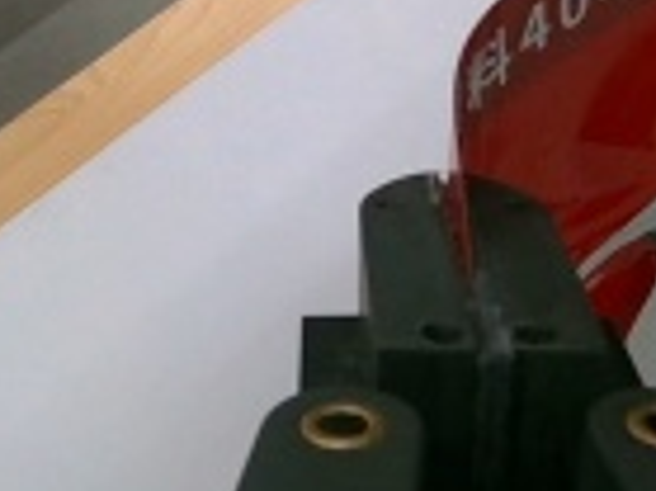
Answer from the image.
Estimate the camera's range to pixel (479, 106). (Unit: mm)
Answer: about 104 millimetres
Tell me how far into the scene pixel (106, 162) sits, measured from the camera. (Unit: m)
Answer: about 0.432 metres
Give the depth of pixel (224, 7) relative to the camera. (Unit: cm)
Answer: about 51.6 centimetres
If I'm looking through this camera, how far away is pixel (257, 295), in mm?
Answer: about 363 millimetres
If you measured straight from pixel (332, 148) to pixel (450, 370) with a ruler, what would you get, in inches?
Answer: about 12.7 inches
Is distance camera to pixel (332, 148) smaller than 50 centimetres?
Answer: yes
